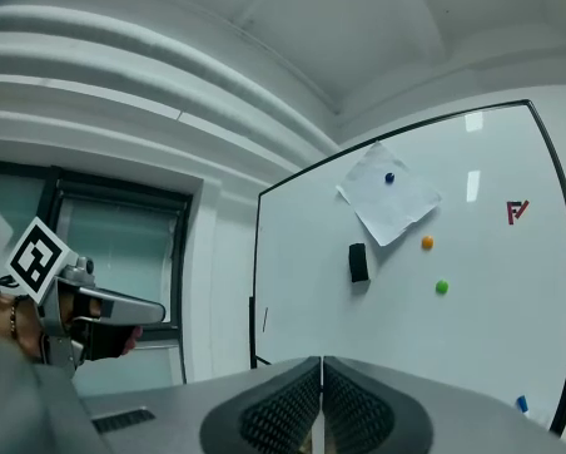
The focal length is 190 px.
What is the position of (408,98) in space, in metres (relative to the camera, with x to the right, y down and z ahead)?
(1.066, -1.236, 1.370)

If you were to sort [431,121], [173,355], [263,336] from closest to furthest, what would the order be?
[431,121] → [263,336] → [173,355]

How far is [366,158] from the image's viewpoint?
1.915 ft

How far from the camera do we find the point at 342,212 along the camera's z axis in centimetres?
63.2

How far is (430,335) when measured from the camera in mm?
323

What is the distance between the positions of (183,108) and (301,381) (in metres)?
1.12

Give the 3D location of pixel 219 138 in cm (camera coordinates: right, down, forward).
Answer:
(-37.9, -52.2, 110.5)

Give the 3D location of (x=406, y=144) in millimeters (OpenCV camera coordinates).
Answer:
(365, -271, 498)

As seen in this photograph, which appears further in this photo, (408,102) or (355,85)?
(355,85)

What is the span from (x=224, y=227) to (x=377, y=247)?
897 mm

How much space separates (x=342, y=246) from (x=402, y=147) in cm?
37.5

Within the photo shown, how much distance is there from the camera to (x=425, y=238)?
39.4cm

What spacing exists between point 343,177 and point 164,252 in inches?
47.64

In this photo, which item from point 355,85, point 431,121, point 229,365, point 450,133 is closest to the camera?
point 450,133

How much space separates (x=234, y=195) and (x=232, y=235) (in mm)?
260

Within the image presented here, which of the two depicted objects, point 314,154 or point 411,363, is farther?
point 314,154

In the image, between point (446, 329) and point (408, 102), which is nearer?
point (446, 329)

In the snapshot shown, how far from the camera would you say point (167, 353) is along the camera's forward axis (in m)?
1.04

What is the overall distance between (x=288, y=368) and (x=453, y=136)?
652 millimetres

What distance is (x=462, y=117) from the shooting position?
1.214 feet

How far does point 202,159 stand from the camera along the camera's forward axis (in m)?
1.14

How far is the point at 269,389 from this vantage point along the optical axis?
0.06 metres

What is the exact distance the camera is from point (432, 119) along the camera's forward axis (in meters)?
0.44
